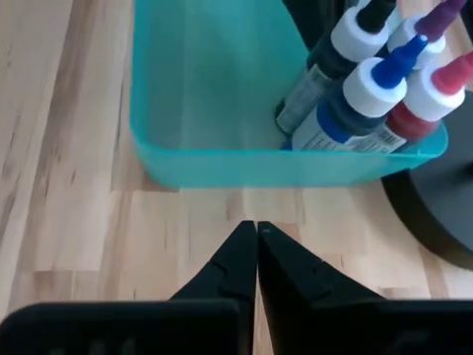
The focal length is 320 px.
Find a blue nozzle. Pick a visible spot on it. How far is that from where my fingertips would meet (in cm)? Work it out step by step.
Where the fingertips would meet: pixel (259, 233), depth ≈ 10.9 cm
Blue nozzle: pixel (394, 68), depth ≈ 14.4 cm
Ahead = object depth - fingertip depth = 14.4 - 10.9 = 3.5 cm
Right of the fingertips ≈ 6.5 cm
Down from the fingertips ≈ -6.9 cm
Total distance = sqrt(ahead^2 + right^2 + down^2) = sqrt(3.5^2 + 6.5^2 + (-6.9)^2) = 10.1 cm
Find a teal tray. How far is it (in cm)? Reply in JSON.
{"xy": [219, 49], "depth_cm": 26.5}
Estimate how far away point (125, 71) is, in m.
0.237
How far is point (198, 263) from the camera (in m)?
0.197
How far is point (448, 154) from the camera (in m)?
0.245
